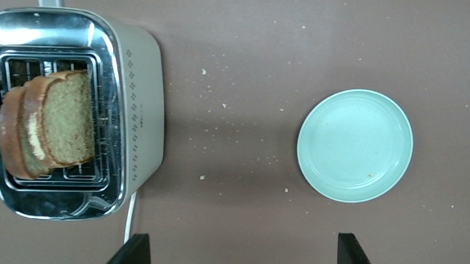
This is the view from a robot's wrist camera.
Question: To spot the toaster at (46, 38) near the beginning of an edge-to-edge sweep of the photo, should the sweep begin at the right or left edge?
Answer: left

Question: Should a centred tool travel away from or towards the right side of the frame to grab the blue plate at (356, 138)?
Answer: towards

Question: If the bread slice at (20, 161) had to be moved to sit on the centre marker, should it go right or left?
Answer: right

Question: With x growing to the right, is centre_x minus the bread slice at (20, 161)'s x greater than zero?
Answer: yes

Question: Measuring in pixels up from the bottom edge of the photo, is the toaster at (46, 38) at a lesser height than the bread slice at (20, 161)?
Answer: no

